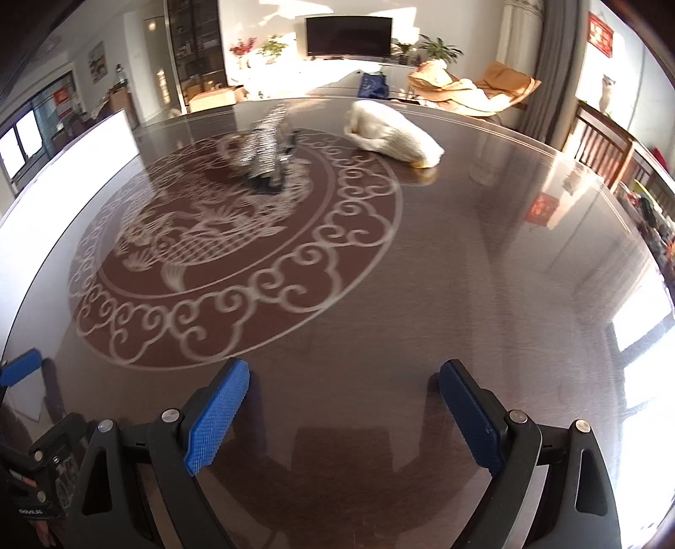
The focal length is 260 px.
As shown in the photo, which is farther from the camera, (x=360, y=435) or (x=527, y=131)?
(x=527, y=131)

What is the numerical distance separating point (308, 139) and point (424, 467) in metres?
0.32

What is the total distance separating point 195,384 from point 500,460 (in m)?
0.13

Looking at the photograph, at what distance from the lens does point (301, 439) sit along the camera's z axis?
0.10 metres

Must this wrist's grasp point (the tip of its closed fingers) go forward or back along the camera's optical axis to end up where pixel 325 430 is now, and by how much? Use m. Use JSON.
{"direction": "back", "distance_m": 0.029}

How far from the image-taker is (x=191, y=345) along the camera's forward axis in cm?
12.2

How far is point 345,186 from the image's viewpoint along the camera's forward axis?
0.20 metres

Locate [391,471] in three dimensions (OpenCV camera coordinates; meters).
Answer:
(0.021, 0.077, 0.090)

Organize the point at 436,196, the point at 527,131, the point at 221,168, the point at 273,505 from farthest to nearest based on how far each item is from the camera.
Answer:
the point at 527,131, the point at 221,168, the point at 436,196, the point at 273,505

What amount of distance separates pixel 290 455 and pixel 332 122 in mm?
361

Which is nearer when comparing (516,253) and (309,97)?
(516,253)

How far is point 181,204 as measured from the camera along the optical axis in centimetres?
19.8

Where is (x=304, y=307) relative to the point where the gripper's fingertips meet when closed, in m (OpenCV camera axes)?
(-0.021, -0.027, 0.007)

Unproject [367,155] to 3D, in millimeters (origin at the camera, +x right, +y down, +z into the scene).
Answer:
(27, -136, 237)

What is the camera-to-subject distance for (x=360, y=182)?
0.673 feet

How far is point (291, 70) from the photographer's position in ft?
6.37

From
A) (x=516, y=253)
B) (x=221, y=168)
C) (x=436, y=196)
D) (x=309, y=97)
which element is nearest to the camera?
(x=516, y=253)

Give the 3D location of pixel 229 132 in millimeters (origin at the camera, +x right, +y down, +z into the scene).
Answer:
(-161, -227, 299)

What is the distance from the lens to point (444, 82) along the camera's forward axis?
1348 millimetres

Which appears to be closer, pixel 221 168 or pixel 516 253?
pixel 516 253

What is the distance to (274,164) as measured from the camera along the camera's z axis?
177 mm

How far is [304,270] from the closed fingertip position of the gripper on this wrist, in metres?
0.06

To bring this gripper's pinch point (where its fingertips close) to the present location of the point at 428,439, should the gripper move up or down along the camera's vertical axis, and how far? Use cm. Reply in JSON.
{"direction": "down", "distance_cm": 3.0}

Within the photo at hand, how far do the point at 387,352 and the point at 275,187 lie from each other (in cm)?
16.1

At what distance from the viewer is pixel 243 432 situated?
9.9 centimetres

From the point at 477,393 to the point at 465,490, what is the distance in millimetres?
53

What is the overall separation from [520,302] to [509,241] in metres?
0.06
